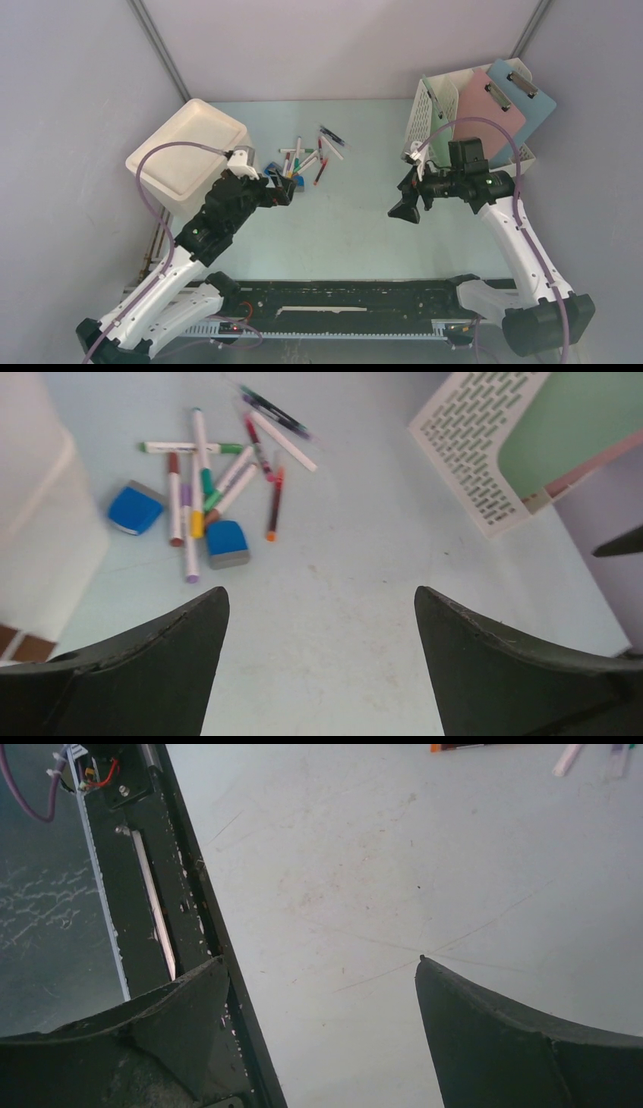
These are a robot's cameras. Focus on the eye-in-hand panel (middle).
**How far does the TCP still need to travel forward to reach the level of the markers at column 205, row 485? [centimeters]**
23.2 cm

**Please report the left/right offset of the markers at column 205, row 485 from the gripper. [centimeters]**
14.0 cm left

